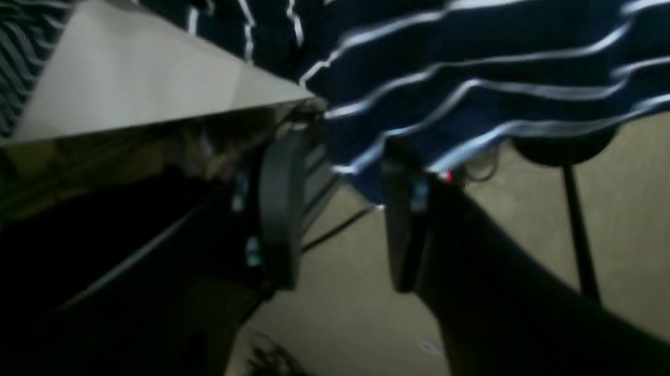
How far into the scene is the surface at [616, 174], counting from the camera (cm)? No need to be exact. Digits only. 81
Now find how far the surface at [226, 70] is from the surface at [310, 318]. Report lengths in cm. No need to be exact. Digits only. 157
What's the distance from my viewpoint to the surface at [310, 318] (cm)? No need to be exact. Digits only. 165
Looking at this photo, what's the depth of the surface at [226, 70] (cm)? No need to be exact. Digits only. 24
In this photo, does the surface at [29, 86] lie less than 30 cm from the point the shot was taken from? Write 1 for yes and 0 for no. 0
